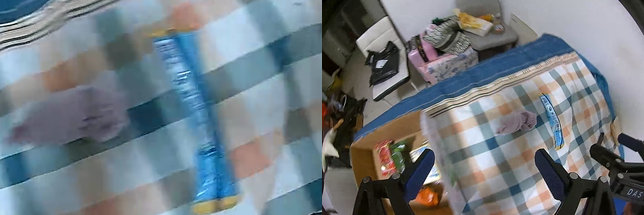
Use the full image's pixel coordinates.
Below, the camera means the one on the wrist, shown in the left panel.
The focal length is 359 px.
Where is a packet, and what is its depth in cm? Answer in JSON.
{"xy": [196, 117], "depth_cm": 31.5}
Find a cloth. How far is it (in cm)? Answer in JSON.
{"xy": [70, 116], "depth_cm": 31.6}
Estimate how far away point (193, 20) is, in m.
0.342
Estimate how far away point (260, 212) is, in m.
0.307
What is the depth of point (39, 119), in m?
0.320
